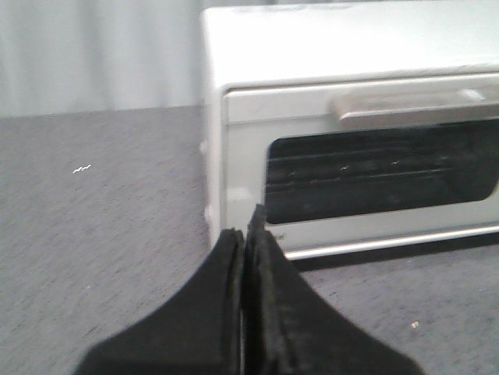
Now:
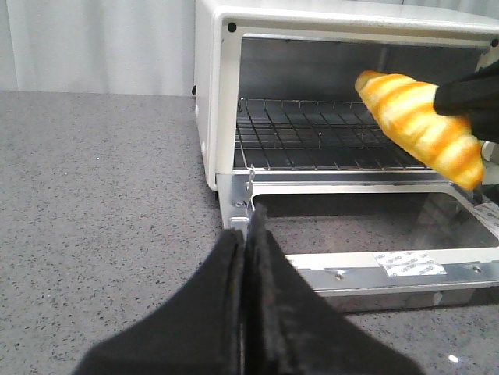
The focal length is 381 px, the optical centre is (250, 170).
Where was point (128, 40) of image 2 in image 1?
[125, 51]
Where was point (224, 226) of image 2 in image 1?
hidden
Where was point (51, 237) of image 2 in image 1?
[47, 338]
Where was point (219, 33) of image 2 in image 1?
[221, 104]
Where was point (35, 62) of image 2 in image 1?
[27, 84]
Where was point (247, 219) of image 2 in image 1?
hidden
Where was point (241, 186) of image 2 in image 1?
hidden
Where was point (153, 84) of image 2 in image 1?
[158, 96]
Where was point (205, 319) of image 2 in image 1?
on the gripper
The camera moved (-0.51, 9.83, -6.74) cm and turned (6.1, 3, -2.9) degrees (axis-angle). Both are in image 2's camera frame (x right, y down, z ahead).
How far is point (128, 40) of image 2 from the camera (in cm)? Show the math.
Match in image 1: (125, 51)
Lens distortion: small
Without the rotation = (125, 51) rotated by (-6.1, -3, 2.9) degrees = (112, 86)
Disparity in y = 86 - 40 = 46 px
Pixels from centre = 86 - 170 = -84 px
Depth = (focal length * move down - pixels from centre * move ahead) / disparity = (381 * 9.83 - (-84) * (-6.74)) / 46 = (3745.23 - 566.16) / 46 = 3179.07 / 46 = 69.1 cm
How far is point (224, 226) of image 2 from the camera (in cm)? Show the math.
Match in image 1: hidden, so can't triangulate
Depth by eye ≈ 32.8 cm
